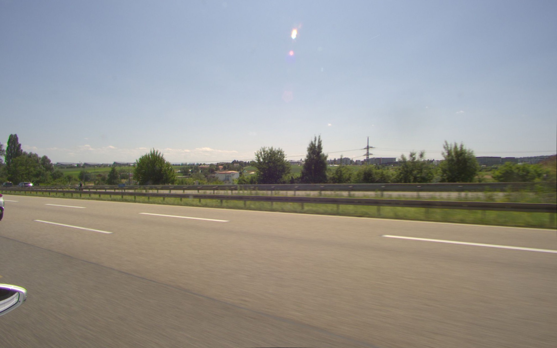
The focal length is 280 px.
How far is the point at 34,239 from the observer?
7675mm

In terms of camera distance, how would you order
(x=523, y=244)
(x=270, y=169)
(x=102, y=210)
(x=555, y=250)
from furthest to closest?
1. (x=270, y=169)
2. (x=102, y=210)
3. (x=523, y=244)
4. (x=555, y=250)

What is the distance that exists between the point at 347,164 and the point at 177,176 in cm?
3461

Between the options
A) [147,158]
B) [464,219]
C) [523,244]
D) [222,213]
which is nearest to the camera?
[523,244]

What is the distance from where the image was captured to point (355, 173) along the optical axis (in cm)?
3452

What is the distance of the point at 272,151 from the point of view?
3973 centimetres

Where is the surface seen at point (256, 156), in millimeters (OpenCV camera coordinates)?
(-3113, -3126, 40428)

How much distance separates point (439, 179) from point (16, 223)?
31.4m

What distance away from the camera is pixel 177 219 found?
465 inches

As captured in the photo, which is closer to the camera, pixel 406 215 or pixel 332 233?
pixel 332 233

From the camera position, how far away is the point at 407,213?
1319cm

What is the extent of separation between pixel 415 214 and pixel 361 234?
5.60 m

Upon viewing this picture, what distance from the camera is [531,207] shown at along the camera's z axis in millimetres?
10093

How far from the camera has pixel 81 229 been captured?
9.27m

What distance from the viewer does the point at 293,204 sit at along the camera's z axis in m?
17.8

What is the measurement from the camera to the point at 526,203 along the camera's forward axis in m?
12.4

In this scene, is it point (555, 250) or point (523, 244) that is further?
point (523, 244)

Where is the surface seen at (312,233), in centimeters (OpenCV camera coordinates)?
(102, 158, 871)

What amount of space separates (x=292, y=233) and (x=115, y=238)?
495 cm

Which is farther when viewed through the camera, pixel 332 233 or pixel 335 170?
pixel 335 170

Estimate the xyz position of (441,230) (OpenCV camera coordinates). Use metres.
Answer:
(5.26, 1.60, 9.20)

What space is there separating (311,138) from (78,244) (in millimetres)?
31014

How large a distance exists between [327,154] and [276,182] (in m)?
8.23
